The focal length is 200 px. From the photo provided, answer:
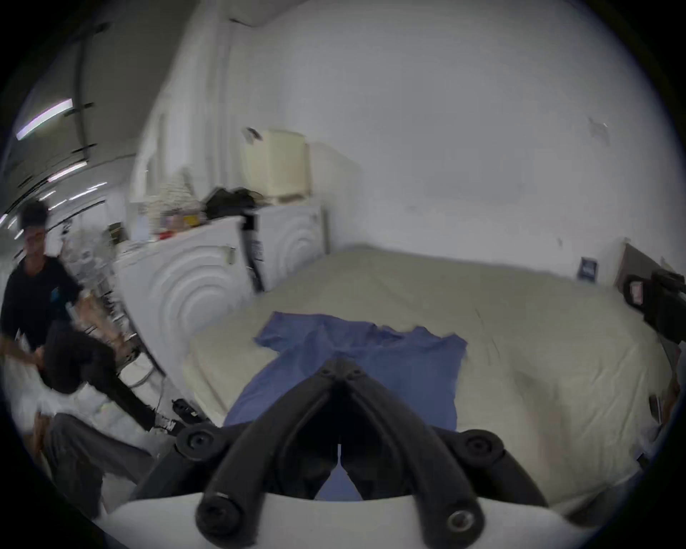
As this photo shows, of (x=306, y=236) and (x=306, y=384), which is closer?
(x=306, y=384)

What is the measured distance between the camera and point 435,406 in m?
0.328

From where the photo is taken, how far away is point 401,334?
537 mm

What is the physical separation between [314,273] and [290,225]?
0.329 meters

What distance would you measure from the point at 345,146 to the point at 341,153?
0.192 ft

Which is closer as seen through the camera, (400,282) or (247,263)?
(400,282)

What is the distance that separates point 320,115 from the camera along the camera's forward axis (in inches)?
45.91

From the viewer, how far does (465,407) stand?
30.6 centimetres

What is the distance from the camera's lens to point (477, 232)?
39.47 inches

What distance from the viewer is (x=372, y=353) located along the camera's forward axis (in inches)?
19.18

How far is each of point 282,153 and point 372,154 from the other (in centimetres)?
57.4

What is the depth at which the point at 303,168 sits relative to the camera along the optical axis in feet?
4.251

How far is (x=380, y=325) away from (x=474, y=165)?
101.8 centimetres

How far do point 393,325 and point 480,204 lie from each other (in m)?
0.906

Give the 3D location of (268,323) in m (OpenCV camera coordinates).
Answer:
(-0.247, 0.160, 0.631)

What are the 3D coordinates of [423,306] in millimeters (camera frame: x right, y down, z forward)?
(269, 105, 647)

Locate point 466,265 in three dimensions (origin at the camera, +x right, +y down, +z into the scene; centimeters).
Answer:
(65.9, -5.1, 96.1)

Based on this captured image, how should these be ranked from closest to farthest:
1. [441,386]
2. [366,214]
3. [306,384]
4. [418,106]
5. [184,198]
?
[306,384] → [441,386] → [184,198] → [418,106] → [366,214]

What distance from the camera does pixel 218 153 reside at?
1.316 m

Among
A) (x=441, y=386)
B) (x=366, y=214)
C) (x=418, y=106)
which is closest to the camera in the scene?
(x=441, y=386)

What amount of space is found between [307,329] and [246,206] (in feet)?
2.529

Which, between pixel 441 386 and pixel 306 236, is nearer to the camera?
pixel 441 386

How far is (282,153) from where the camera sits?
1096 mm
